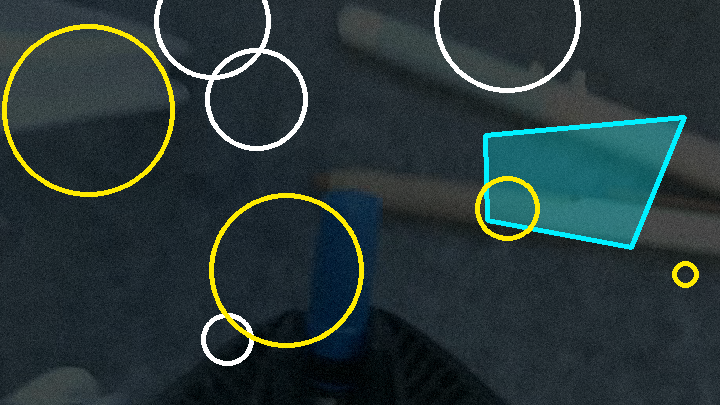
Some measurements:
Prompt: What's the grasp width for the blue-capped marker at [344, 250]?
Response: Best guess: 1.0 centimetres.

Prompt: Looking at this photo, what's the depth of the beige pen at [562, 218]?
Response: Somewhere near 20.7 centimetres.

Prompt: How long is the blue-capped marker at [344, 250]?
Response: It measures roughly 2.9 centimetres.

